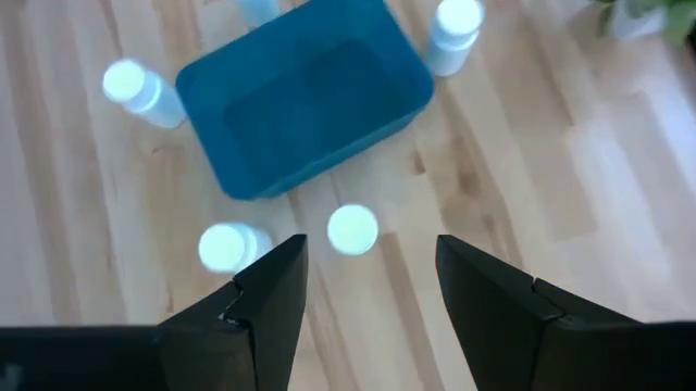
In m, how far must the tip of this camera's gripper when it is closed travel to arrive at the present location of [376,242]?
0.222

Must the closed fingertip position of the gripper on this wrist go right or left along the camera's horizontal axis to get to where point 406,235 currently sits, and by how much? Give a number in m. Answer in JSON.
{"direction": "right", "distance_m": 0.045}

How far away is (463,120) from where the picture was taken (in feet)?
1.109

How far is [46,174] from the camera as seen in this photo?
0.359m

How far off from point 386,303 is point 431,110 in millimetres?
187

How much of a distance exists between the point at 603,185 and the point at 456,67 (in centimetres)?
17.2

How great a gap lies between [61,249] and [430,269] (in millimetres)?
359

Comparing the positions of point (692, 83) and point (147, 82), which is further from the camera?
point (692, 83)

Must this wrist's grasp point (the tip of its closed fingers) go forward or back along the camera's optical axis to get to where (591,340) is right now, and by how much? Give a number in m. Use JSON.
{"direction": "back", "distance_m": 0.058}

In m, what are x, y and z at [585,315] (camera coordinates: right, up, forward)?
(0.042, -0.021, 0.061)

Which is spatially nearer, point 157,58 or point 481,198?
point 481,198

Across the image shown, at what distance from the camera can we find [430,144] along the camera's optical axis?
337 millimetres

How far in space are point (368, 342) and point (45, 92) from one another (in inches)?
16.49

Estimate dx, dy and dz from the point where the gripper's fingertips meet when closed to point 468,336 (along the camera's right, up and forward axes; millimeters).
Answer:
(20, -17, -22)

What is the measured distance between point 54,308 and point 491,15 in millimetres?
516

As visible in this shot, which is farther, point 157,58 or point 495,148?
point 157,58

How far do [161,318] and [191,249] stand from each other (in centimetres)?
7.0

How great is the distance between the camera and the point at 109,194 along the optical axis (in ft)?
1.154

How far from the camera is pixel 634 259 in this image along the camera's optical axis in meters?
0.309

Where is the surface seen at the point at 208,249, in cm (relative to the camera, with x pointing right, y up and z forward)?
(-10.3, -4.2, 26.6)

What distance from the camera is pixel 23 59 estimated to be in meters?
0.378

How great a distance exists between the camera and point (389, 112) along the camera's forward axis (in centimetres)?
34.3

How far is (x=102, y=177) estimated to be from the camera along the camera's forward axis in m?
0.355

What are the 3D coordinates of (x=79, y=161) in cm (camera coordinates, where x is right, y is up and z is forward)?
(-27.2, 3.3, 35.8)

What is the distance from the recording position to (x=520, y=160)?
0.329 m
